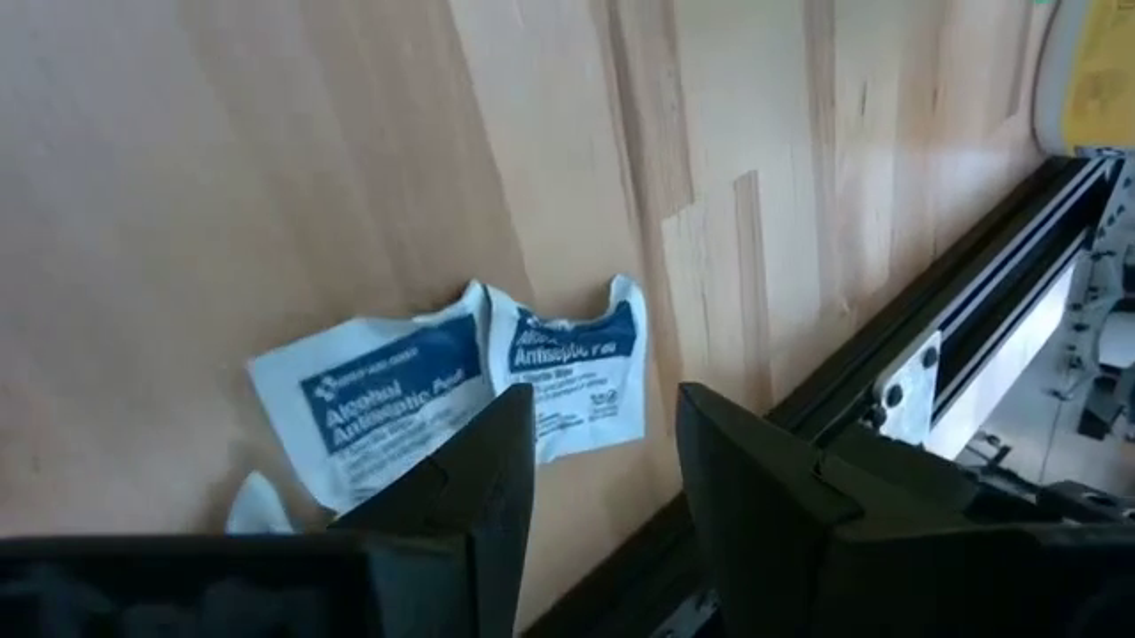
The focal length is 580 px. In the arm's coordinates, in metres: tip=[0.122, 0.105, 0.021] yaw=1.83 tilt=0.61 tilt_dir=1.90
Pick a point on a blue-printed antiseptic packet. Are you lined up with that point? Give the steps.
Blue-printed antiseptic packet: at (376, 387)
Going straight down, the gripper lands at: (531, 356)
Error right in the image ≈ -0.036 m
Error up in the image ≈ 0.001 m
Image right, in the arm's axes = (cos(yaw), sin(yaw)) = (cos(1.83), sin(1.83)) = (-0.256, 0.967)
Image up, in the arm's axes = (-sin(yaw), cos(yaw)) = (-0.967, -0.256)
Move = error right × image right + error up × image up = -0.036 × (-0.256, 0.967) + 0.001 × (-0.967, -0.256) = (0.008, -0.035) m
Goal = tip + move = (0.122, 0.105) + (0.008, -0.035) = (0.130, 0.070) m
Length of the move = √(0.008² + (-0.035)²) = 0.036 m
Lined up (within 0.02 m)? 0.036 ≥ 0.02, so no
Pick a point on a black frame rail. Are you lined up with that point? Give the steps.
Black frame rail: at (979, 289)
Going straight down, the gripper lands at: (531, 356)
Error right in the image ≈ 0.245 m
Error up in the image ≈ -0.023 m (measured in the arm's xy plane; from this camera angle, the point appears above the landing spot)
Image right, in the arm's axes = (cos(yaw), sin(yaw)) = (cos(1.83), sin(1.83)) = (-0.256, 0.967)
Image up, in the arm's axes = (-sin(yaw), cos(yaw)) = (-0.967, -0.256)
Move = error right × image right + error up × image up = 0.245 × (-0.256, 0.967) + (-0.023) × (-0.967, -0.256) = (-0.040, 0.243) m
Goal = tip + move = (0.122, 0.105) + (-0.040, 0.243) = (0.082, 0.348) m
Length of the move = √((-0.040)² + 0.243²) = 0.246 m
Lined up (within 0.02 m)? 0.246 ≥ 0.02, so no
